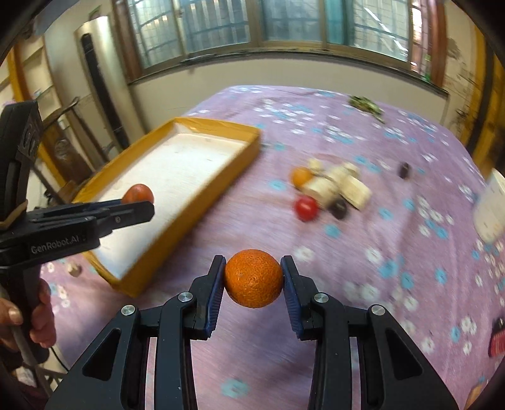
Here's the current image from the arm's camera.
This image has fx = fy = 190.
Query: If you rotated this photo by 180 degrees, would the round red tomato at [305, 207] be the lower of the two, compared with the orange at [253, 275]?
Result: Yes.
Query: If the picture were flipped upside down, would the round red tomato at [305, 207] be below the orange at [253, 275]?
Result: Yes.
